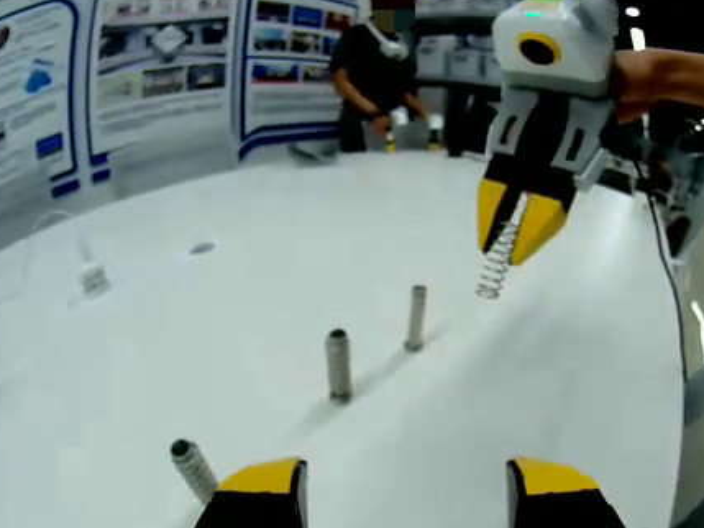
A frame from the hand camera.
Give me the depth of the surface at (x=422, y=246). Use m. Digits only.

0.490

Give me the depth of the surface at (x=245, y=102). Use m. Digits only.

2.054

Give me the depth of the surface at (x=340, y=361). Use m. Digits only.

0.216

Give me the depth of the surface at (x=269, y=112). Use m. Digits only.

2.210

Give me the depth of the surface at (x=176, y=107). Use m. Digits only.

1.754

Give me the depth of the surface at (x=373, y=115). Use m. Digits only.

1.393

